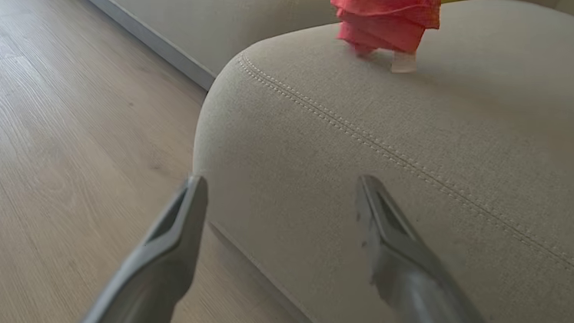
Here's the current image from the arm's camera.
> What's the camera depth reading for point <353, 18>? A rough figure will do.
about 16in
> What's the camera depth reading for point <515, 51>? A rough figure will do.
about 21in
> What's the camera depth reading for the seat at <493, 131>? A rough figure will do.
about 14in
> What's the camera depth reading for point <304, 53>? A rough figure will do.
about 17in
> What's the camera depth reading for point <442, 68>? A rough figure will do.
about 17in
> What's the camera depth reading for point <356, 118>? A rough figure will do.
about 14in
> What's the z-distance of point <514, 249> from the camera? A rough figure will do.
about 12in
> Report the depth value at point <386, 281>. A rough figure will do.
about 3in
